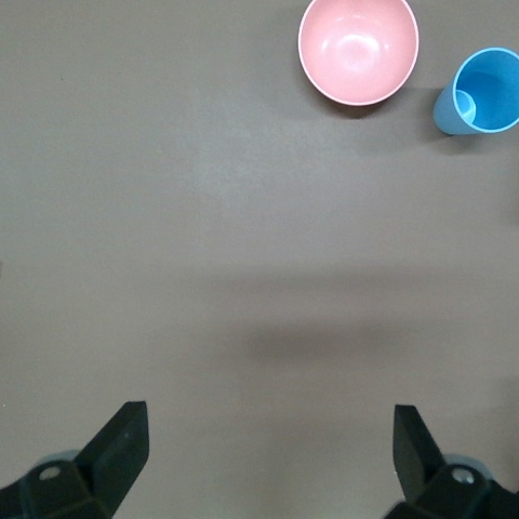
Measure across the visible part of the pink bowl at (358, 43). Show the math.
Actual size ≈ 13.2 cm
Edge pixels: (300, 52), (416, 52)
Apparent size = 416 - 300 = 116 px
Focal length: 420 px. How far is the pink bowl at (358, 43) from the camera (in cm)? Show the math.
Distance = focal length * actual size / apparent size = 420 * 13.2 / 116 = 47.8 cm
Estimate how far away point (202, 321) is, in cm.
56.0
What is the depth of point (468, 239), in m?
0.551
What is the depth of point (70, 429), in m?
0.580
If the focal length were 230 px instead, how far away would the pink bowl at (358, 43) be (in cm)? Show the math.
Distance = focal length * actual size / apparent size = 230 * 13.2 / 116 = 26.2 cm
